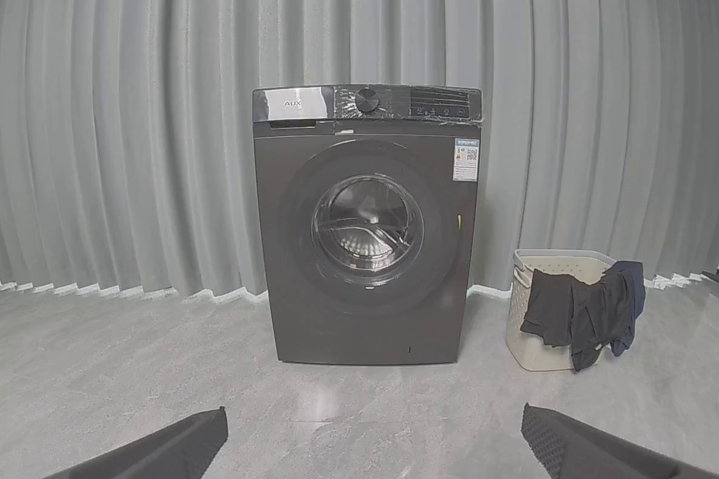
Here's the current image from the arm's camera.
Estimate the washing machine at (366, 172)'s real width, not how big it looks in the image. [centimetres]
Approximately 58.8cm.
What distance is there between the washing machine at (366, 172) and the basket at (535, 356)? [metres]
Approximately 0.780m.
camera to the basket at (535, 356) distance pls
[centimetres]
Approximately 92.1cm.
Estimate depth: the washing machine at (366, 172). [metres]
Approximately 0.797m.
